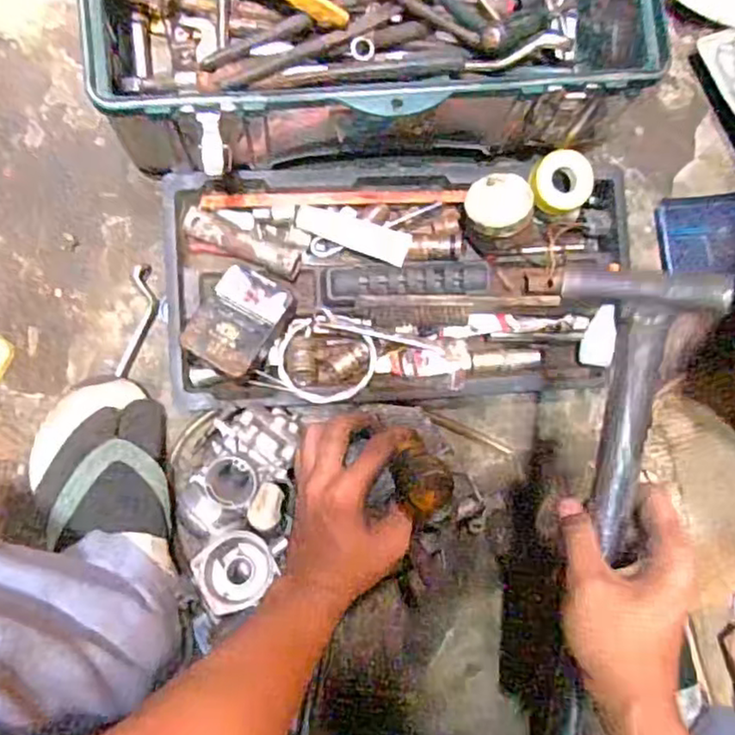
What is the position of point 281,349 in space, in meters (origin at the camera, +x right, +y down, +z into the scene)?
(-0.078, -0.016, 0.590)

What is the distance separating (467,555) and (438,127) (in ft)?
1.297

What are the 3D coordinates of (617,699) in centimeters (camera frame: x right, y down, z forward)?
(13.7, 18.2, 36.1)

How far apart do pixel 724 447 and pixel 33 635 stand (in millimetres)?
585

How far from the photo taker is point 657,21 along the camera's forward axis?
0.526 m

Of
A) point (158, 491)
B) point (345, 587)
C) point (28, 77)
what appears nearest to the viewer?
point (345, 587)

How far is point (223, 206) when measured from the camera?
0.597 metres

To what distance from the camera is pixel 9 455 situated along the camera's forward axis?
58.5 cm

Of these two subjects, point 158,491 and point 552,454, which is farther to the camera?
point 552,454

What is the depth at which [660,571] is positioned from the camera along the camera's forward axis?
0.382 metres

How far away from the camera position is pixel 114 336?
603mm

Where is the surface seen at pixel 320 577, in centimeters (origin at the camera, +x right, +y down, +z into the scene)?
(-3.3, 14.7, 46.0)

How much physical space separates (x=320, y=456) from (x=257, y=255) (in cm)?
19.6

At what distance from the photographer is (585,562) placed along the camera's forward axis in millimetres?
382

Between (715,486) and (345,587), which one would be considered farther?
(715,486)

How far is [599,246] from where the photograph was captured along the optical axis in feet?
2.077

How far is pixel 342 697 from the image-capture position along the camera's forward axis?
59.4cm

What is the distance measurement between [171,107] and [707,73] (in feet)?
1.775

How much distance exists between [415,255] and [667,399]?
0.898ft

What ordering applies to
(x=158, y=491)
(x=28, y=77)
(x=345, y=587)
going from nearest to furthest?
(x=345, y=587) → (x=158, y=491) → (x=28, y=77)

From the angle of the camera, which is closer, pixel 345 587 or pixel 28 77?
pixel 345 587

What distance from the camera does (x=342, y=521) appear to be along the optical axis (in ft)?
1.520

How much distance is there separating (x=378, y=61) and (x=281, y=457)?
1.154ft
